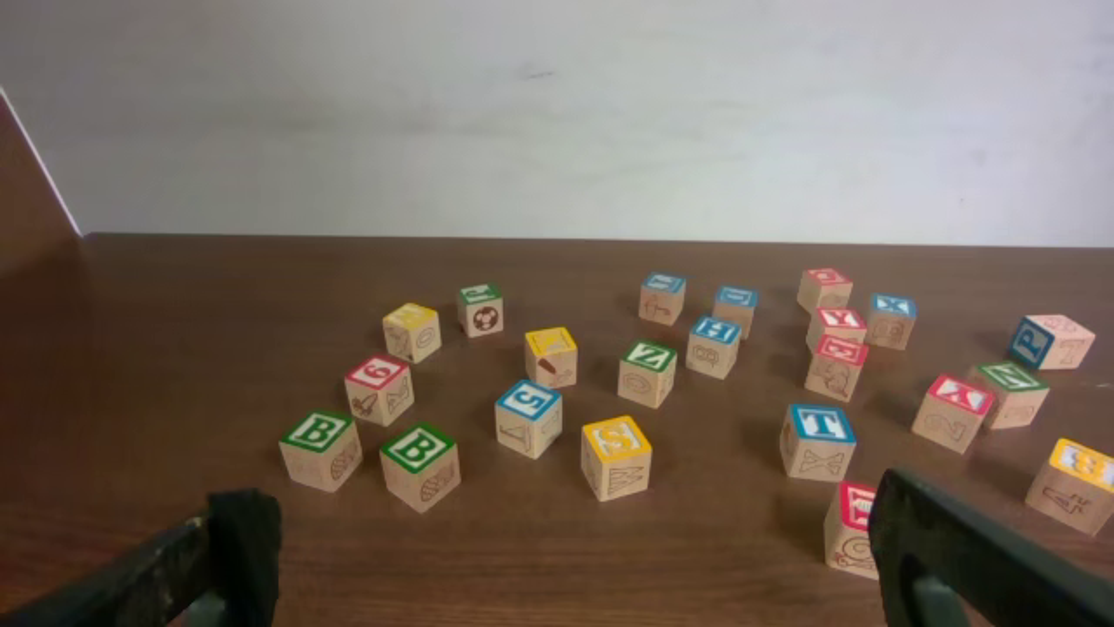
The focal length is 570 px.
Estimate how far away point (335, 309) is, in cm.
49.4
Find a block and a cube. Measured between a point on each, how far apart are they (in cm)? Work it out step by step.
Block: at (617, 451), depth ≈ 30.2 cm
Cube: at (420, 455), depth ≈ 30.0 cm
Gap across the image ≈ 10.5 cm
Depth gap = 30.2 - 30.0 = 0.2 cm
Total distance = √(gap across the image² + depth gap²) = √(10.5² + 0.2²) = 10.5 cm
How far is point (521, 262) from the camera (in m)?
0.575
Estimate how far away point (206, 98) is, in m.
0.563
